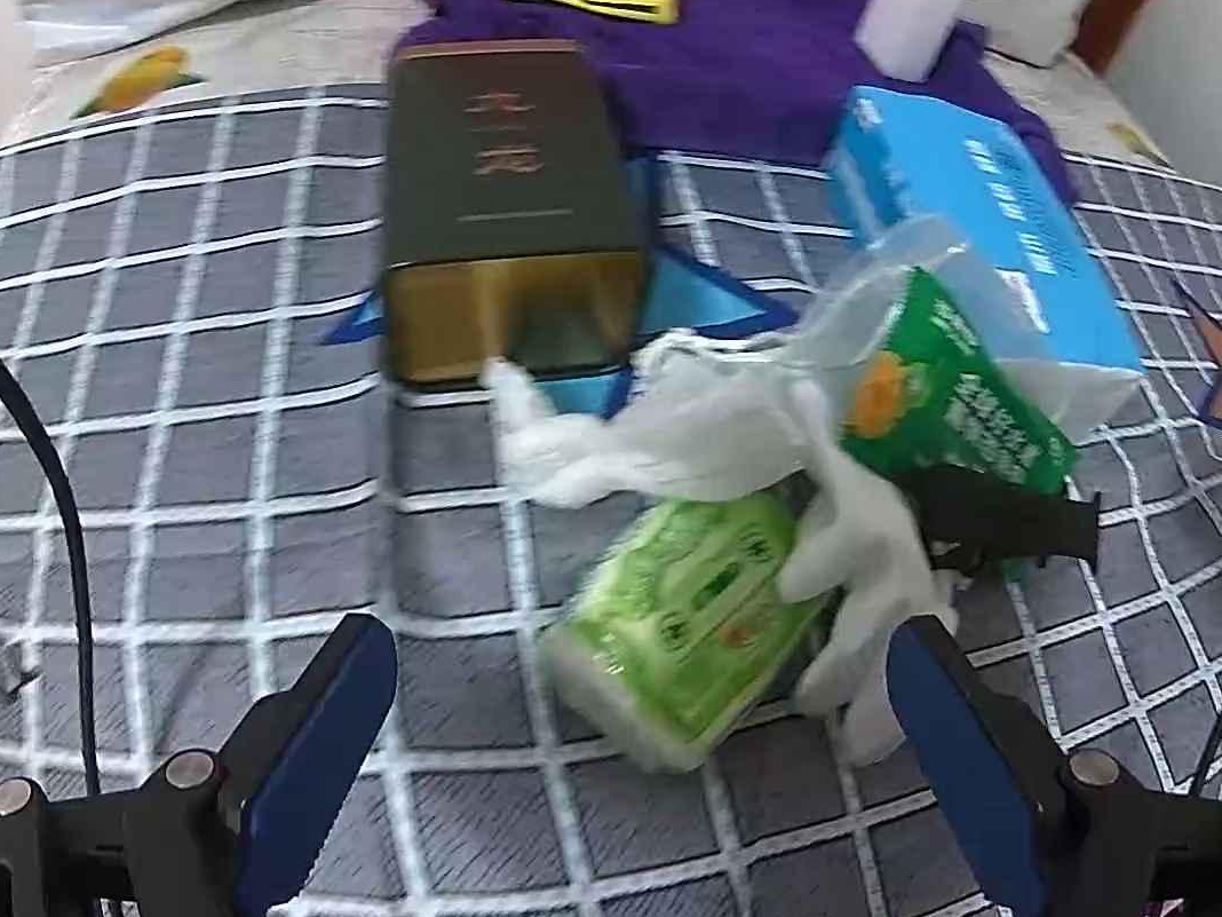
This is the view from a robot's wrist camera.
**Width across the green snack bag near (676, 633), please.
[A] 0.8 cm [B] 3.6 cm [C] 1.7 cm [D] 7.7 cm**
[D]

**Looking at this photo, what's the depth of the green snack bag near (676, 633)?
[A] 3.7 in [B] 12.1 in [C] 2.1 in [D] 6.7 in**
[D]

